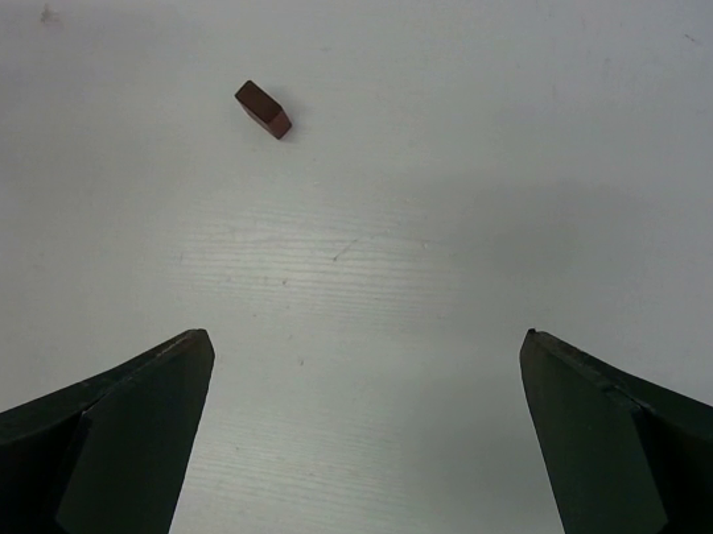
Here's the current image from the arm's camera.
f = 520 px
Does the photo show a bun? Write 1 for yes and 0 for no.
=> 0
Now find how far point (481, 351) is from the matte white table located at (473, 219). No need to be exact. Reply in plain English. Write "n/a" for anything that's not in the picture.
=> Roughly 8 centimeters.
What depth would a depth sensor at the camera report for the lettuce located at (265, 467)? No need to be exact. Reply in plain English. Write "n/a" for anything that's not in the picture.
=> n/a
